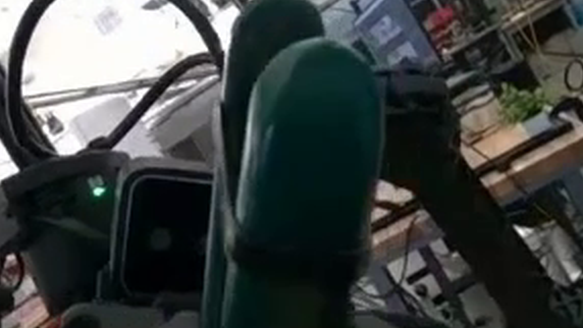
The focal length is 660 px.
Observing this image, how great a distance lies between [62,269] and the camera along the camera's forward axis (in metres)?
0.26

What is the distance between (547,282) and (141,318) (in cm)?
46.4

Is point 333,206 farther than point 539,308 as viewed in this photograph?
No

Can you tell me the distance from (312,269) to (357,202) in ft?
0.03

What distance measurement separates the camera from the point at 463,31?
5500 millimetres

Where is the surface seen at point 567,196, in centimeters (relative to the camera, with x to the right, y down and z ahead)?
(75.3, 9.5, 190.8)

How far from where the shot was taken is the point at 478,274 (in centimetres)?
56.9

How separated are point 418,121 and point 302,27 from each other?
0.42m

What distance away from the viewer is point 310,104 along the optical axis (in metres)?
0.08

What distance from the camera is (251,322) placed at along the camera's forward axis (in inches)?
3.34

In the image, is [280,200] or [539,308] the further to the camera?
[539,308]

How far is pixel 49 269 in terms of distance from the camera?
0.26 m

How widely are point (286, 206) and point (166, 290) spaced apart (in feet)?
0.50

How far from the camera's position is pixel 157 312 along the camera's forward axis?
190 millimetres

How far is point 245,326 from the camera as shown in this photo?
8.5 centimetres

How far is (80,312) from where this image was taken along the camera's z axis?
17.9 centimetres

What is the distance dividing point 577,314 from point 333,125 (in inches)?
22.37

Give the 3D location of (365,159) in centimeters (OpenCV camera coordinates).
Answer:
(0.8, 0.0, 7.9)

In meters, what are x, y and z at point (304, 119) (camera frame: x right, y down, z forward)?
(0.001, -0.005, 0.077)
